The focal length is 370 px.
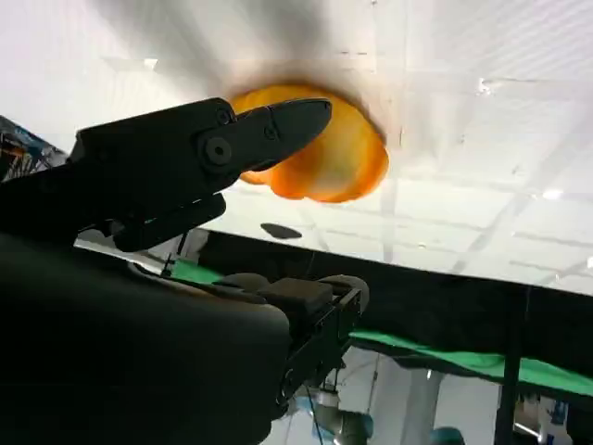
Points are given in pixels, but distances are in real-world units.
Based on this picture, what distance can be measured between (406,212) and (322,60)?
181mm

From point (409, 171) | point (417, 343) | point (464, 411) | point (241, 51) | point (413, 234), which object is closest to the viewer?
point (241, 51)

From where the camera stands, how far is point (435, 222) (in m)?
0.32

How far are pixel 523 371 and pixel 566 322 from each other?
0.457ft

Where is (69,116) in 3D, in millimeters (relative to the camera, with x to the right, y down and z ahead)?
(-185, -89, 292)

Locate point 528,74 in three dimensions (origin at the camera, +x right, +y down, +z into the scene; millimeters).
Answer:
(92, -60, 143)

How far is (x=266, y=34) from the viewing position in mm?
157

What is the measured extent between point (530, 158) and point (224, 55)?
0.549 feet

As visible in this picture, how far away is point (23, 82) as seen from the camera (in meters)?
0.25

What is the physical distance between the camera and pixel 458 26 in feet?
0.43

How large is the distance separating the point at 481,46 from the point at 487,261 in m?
0.31

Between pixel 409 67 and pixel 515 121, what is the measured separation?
2.36 inches

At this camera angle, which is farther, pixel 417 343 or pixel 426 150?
pixel 417 343

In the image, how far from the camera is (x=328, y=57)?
6.39 inches

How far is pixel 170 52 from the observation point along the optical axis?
0.18 m

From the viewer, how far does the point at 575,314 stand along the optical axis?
2.314ft

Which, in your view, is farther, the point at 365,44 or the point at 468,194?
the point at 468,194

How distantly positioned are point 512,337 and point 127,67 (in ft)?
2.62

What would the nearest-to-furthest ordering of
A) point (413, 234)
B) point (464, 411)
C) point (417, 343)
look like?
point (413, 234) < point (417, 343) < point (464, 411)

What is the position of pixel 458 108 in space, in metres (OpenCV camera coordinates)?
(0.076, -0.056, 0.171)

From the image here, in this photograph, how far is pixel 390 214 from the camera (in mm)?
328

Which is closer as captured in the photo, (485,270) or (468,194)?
(468,194)

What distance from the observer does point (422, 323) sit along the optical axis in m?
0.75
